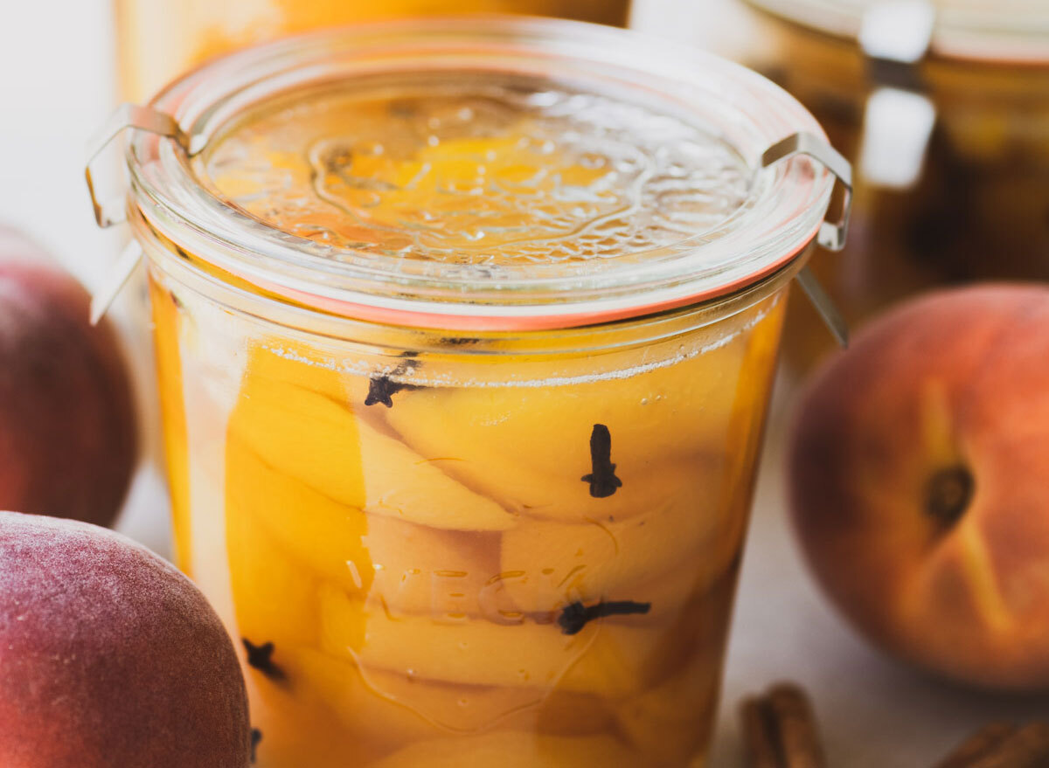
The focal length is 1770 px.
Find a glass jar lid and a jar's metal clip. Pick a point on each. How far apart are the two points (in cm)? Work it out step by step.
Glass jar lid: at (484, 176), depth ~ 29.0 cm
Jar's metal clip: at (120, 204), depth ~ 28.4 cm
Gap across the image ~ 5.9 cm
Depth gap = 29.0 - 28.4 = 0.6 cm
Total distance = sqrt(gap across the image**2 + depth gap**2) = sqrt(5.9**2 + 0.6**2) = 5.9 cm
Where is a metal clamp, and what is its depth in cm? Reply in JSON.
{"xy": [827, 228], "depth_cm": 28.7}
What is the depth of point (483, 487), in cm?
25.3
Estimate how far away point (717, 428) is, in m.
0.269
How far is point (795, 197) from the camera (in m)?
0.271
